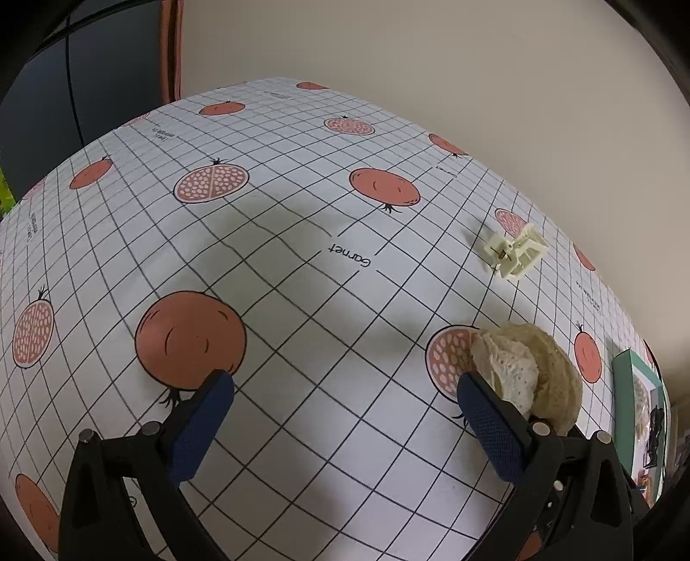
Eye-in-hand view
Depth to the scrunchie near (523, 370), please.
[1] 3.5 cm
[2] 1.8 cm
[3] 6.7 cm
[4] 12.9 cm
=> [4] 12.9 cm
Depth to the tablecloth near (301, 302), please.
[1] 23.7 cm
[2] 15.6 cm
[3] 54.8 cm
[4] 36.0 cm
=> [2] 15.6 cm
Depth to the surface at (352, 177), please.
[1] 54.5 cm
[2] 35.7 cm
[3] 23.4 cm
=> [3] 23.4 cm
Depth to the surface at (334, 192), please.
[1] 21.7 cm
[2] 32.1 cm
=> [1] 21.7 cm
